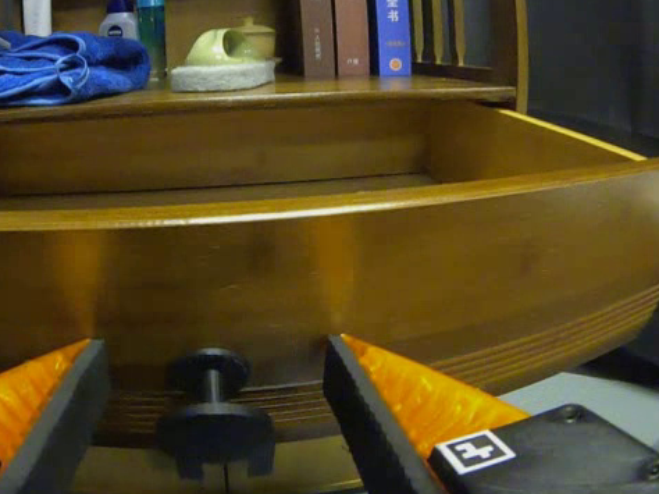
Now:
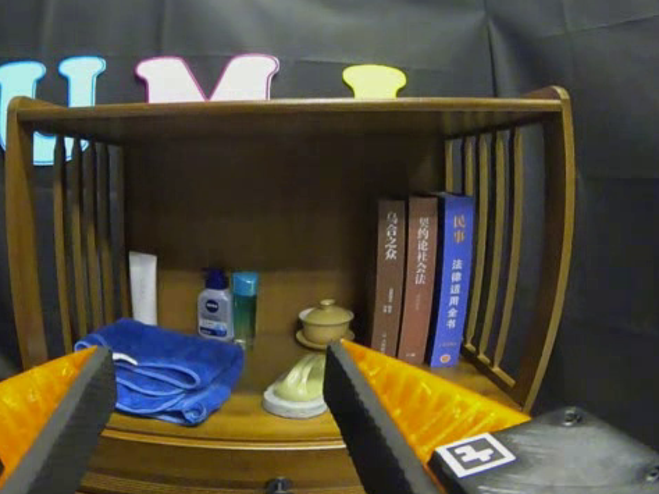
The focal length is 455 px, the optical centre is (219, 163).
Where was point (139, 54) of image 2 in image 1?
out of view
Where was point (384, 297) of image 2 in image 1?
out of view
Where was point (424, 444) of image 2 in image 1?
on the gripper
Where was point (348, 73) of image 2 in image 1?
out of view
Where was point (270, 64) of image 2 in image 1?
out of view
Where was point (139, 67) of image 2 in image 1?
out of view
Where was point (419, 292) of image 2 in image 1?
out of view
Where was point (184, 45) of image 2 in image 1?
out of view
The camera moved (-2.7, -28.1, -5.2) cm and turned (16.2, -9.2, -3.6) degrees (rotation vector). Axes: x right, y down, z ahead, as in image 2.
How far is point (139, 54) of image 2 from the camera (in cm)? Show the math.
In image 1: out of view, so can't triangulate
Depth ≈ 114.9 cm
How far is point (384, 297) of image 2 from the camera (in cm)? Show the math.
In image 1: out of view, so can't triangulate
Depth ≈ 53.6 cm
